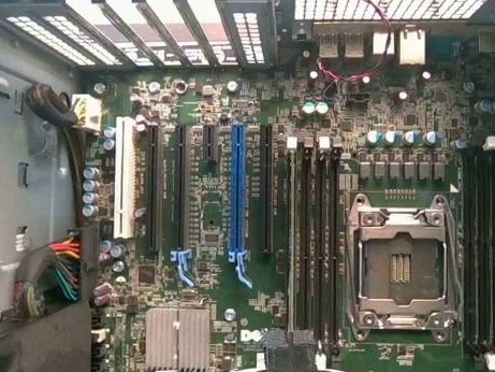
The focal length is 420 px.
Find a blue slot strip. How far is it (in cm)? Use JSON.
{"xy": [236, 244], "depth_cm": 30.2}
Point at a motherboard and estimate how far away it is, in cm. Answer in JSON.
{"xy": [352, 213], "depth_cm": 30.5}
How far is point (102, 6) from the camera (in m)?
0.214
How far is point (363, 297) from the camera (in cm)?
29.7
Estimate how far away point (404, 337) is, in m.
0.300
